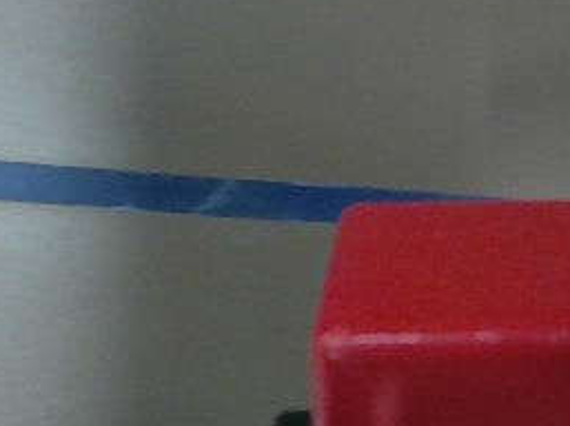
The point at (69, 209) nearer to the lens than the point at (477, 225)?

no

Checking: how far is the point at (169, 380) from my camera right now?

around 0.276 metres

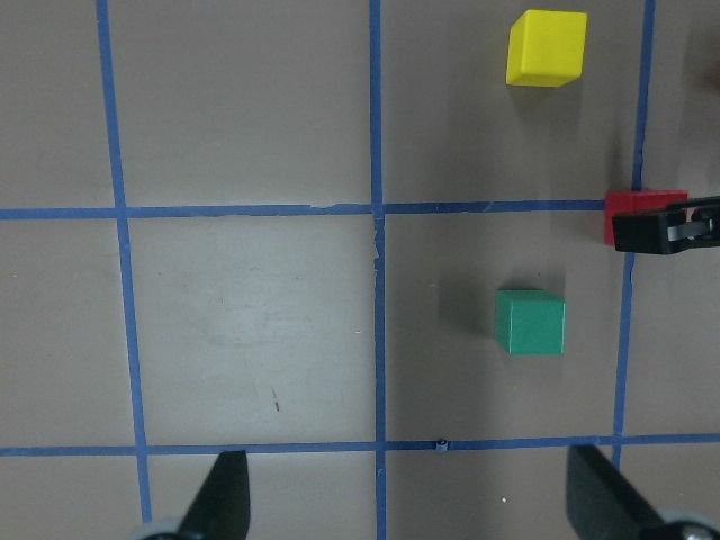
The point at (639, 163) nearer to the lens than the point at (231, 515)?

no

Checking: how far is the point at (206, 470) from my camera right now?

around 0.529 metres

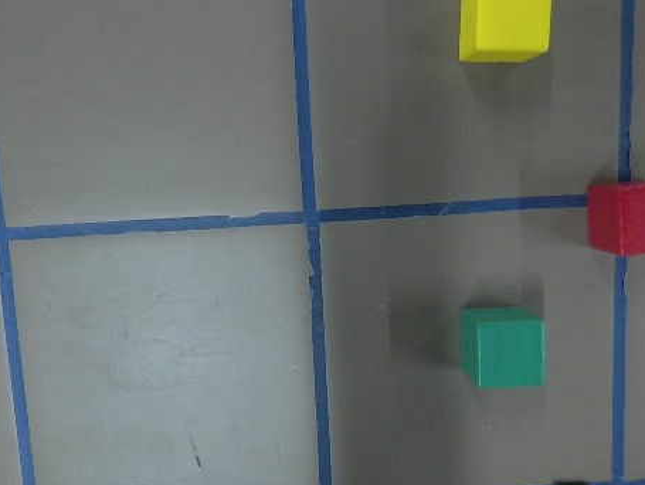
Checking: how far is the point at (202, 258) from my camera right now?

around 0.504 metres

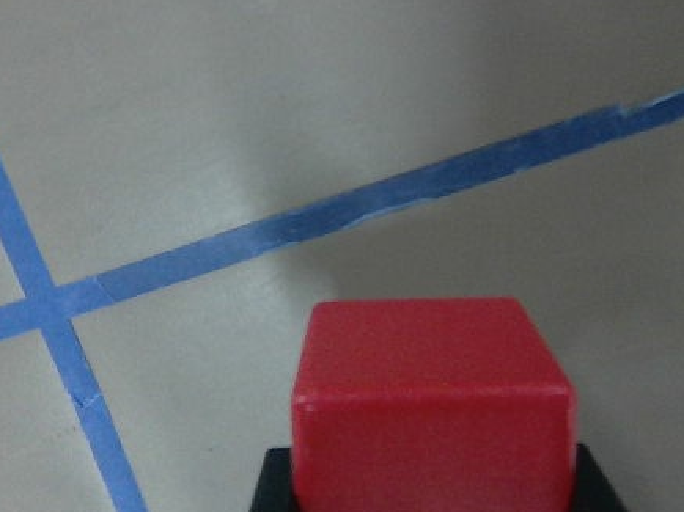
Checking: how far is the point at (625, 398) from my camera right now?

around 0.217 metres

